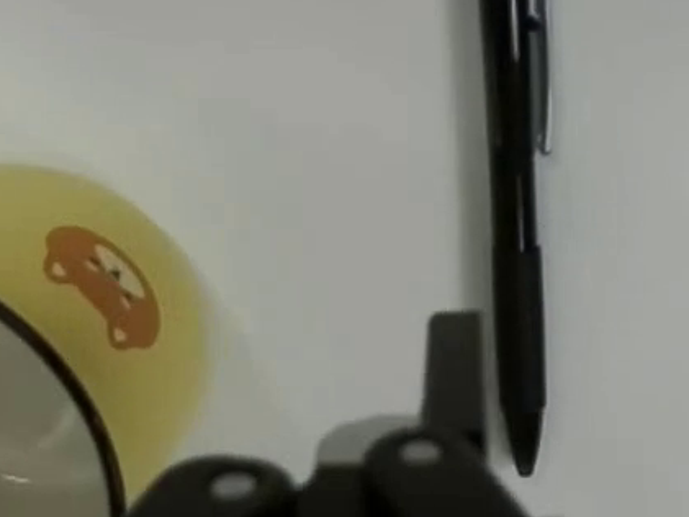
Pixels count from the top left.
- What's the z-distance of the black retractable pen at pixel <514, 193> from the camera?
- 27.2 cm
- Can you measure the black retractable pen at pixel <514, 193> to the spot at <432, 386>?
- 13.7 cm
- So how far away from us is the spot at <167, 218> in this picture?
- 29.0 cm
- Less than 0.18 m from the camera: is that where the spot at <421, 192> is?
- no
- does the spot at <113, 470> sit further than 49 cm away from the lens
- no
